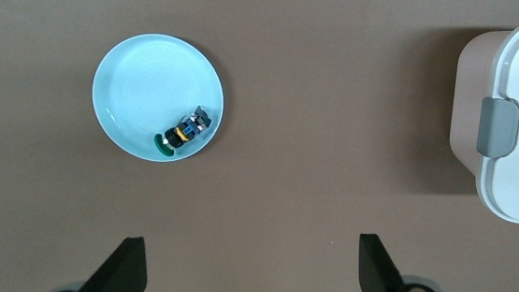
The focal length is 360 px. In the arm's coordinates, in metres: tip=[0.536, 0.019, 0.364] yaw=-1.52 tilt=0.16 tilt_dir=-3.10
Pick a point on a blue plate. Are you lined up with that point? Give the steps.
Blue plate: at (153, 79)
Spot straight below the gripper: (271, 86)
Error right in the picture ~ -0.169 m
Error up in the picture ~ 0.015 m
Picture right, in the arm's axes = (cos(yaw), sin(yaw)) = (cos(-1.52), sin(-1.52)) = (0.051, -0.999)
Picture up, in the arm's axes = (-sin(yaw), cos(yaw)) = (0.999, 0.051)
Move = error right * picture right + error up * picture up = -0.169 * (0.051, -0.999) + 0.015 * (0.999, 0.051) = (0.006, 0.170) m
New position = tip + move = (0.536, 0.019) + (0.006, 0.170) = (0.542, 0.189) m
Length of the move = sqrt(0.006**2 + 0.170**2) = 0.170 m
Lined up (within 0.02 m)? 0.170 >= 0.02, so no
